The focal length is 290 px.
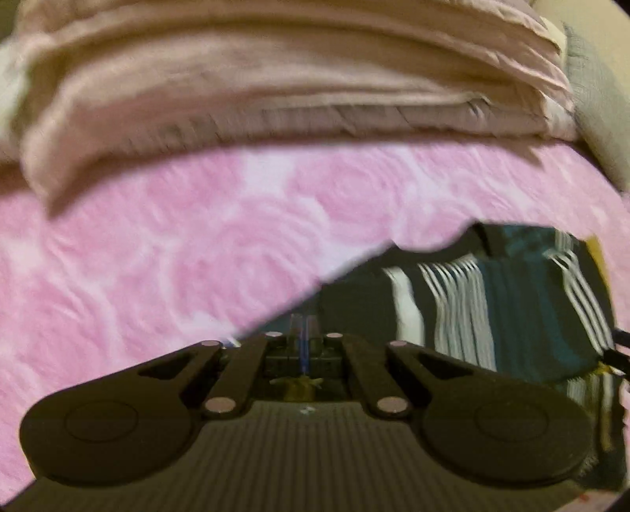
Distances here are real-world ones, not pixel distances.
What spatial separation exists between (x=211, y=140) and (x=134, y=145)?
3.30 inches

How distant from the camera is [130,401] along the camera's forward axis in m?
0.06

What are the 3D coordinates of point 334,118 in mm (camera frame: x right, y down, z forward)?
(25, -164, 303)

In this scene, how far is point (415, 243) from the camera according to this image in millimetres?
260

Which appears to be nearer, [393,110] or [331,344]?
[331,344]

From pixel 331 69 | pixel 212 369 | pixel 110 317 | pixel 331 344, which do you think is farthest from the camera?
pixel 331 69

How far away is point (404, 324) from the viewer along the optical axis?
217 millimetres

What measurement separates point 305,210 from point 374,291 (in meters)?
0.10

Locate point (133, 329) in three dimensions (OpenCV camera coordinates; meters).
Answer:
(-0.135, 0.050, 0.188)

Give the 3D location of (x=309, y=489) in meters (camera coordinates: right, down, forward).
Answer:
(-0.001, 0.039, 0.040)

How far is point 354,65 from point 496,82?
23.1 centimetres

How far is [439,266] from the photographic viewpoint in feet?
0.81

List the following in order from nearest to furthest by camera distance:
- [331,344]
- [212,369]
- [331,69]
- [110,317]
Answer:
[212,369]
[331,344]
[110,317]
[331,69]

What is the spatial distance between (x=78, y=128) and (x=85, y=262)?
0.415 ft

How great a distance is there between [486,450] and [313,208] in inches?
9.44

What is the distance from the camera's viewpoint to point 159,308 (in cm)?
19.9

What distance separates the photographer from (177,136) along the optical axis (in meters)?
0.26

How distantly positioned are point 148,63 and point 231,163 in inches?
5.33

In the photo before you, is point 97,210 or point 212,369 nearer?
point 212,369

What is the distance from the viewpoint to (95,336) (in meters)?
0.18

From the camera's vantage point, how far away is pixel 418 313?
8.79 inches

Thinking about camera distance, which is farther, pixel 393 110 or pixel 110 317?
pixel 393 110

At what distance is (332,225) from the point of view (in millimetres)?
257
